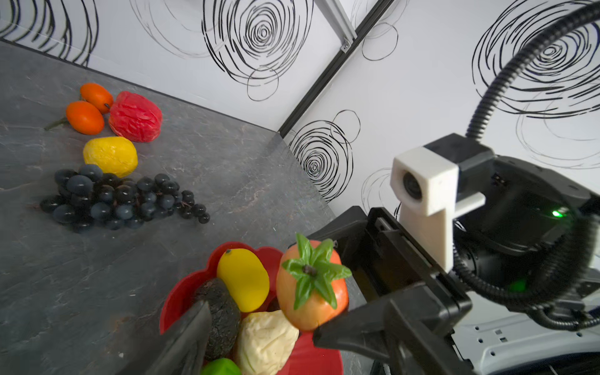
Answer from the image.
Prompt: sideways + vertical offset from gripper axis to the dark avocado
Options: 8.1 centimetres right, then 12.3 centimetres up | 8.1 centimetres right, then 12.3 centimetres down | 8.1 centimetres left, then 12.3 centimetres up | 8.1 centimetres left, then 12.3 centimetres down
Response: 8.1 centimetres left, then 12.3 centimetres down

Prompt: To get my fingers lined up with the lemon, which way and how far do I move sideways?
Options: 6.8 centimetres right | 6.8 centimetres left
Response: 6.8 centimetres left

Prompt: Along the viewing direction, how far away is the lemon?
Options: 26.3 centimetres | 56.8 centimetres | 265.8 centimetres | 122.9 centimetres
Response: 26.3 centimetres

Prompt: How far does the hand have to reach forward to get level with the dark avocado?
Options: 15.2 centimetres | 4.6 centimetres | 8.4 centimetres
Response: 8.4 centimetres

